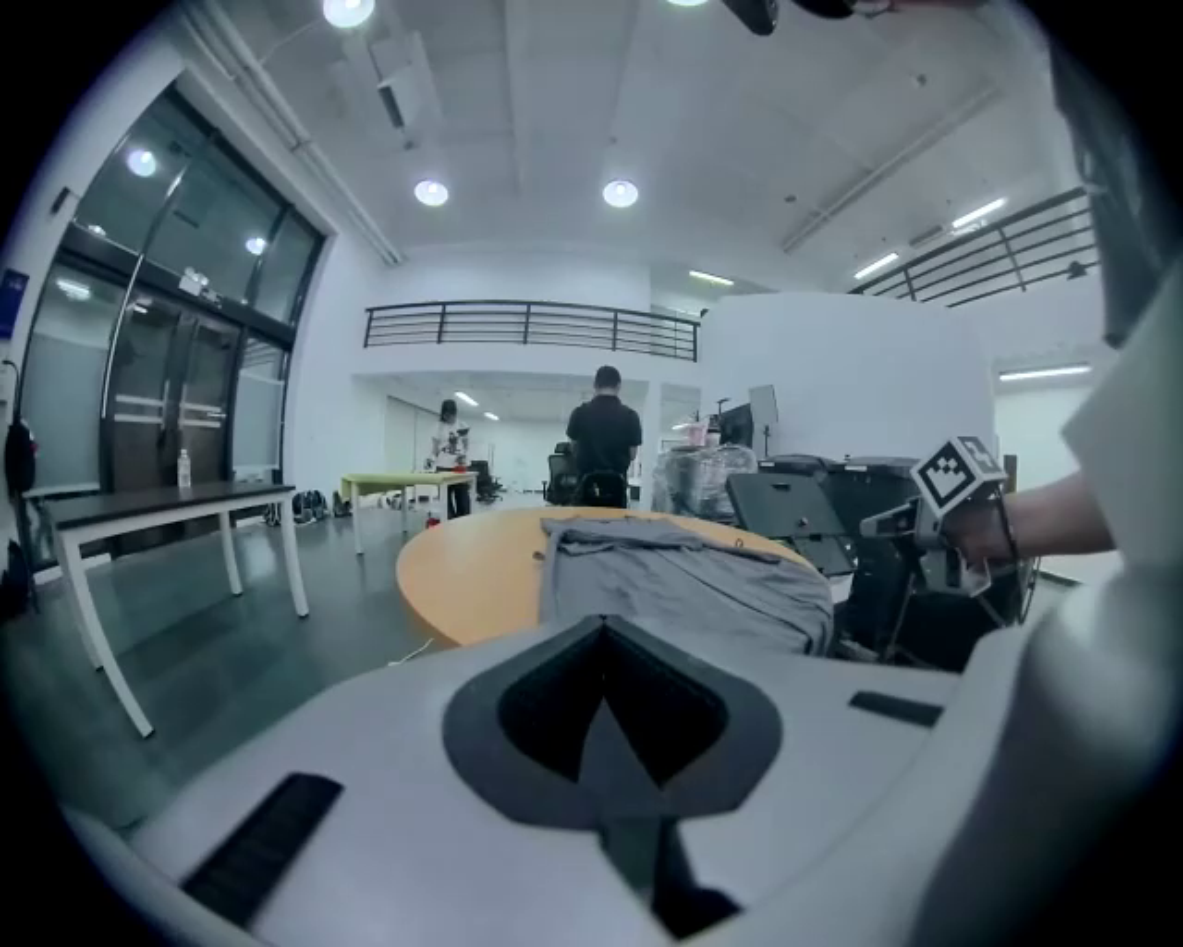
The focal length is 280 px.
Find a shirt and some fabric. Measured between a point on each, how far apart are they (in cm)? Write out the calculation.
Shirt: at (601, 430), depth ≈ 168.2 cm
Fabric: at (631, 566), depth ≈ 53.2 cm
Gap across the image ≈ 46.6 cm
Depth gap = 168.2 − 53.2 = 115.0 cm
Distance = √(gap across the image² + depth gap²) = √(46.6² + 115.0²) = 124.1 cm
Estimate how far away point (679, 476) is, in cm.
167.5
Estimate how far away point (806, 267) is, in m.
4.761
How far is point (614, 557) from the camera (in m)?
0.578
